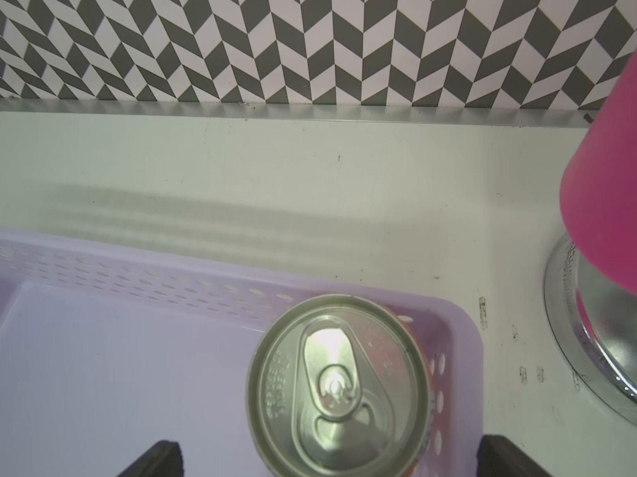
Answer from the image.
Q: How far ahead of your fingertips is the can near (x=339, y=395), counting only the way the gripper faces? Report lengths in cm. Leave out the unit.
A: 0.6
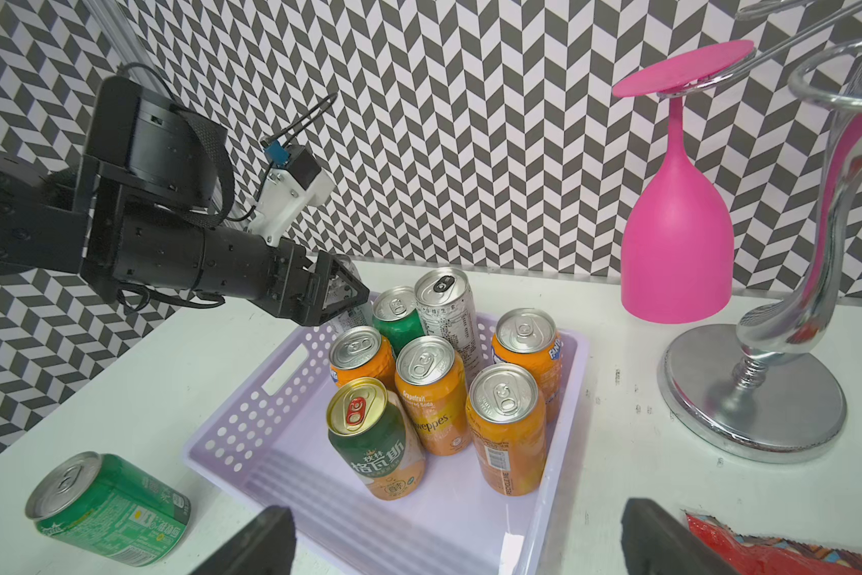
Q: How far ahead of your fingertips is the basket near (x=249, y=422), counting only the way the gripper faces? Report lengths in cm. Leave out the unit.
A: 24.0
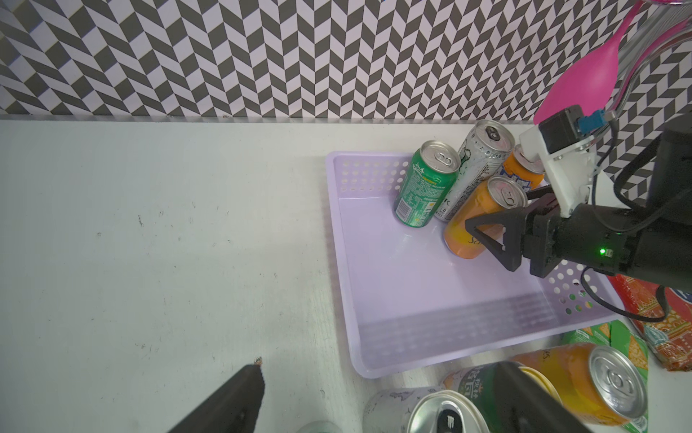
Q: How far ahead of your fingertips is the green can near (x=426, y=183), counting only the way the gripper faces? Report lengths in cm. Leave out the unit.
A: 24.0
